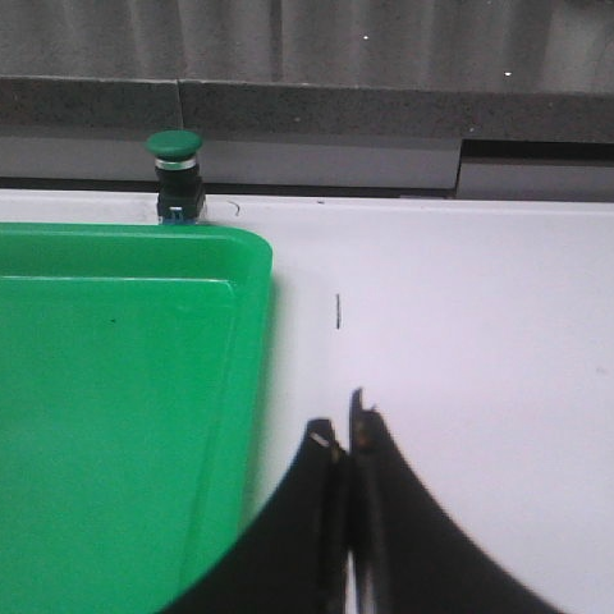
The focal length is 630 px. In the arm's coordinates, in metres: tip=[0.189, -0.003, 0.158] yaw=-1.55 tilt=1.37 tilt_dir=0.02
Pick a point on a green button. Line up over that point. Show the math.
Green button: at (173, 146)
Where the gripper would land: below the picture
Error right in the picture ≈ -0.112 m
Error up in the picture ≈ 0.328 m
Picture right, in the arm's axes = (cos(yaw), sin(yaw)) = (cos(-1.55), sin(-1.55)) = (0.021, -1.000)
Picture up, in the arm's axes = (-sin(yaw), cos(yaw)) = (1.000, 0.021)
Move = error right × picture right + error up × picture up = -0.112 × (0.021, -1.000) + 0.328 × (1.000, 0.021) = (0.326, 0.119) m
Goal = tip + move = (0.189, -0.003) + (0.326, 0.119) = (0.515, 0.116) m
Distance to move = √(0.326² + 0.119²) = 0.347 m
Lined up already (within 0.02 m)? 0.347 ≥ 0.02, so no
